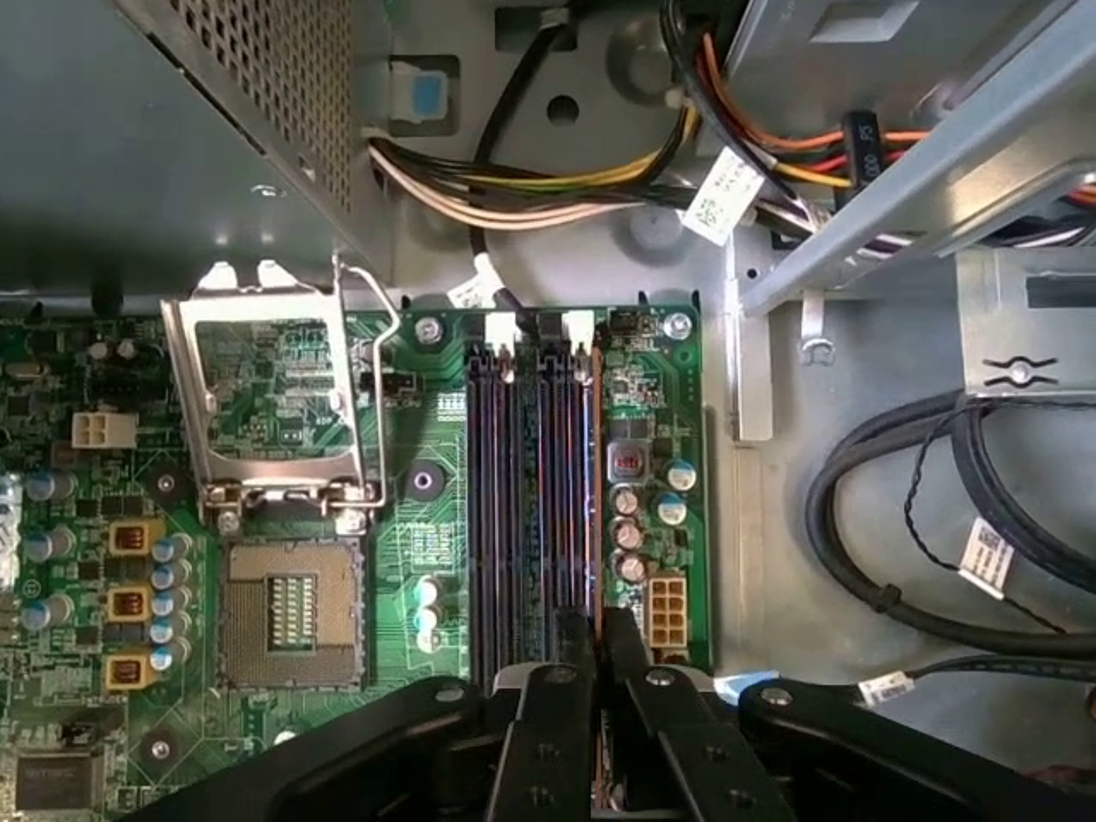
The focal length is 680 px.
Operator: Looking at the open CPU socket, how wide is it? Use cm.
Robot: 3.9
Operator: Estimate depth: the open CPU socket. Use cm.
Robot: 19.1
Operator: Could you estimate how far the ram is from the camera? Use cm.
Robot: 18.3
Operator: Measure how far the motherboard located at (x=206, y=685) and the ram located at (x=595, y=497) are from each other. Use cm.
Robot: 12.3
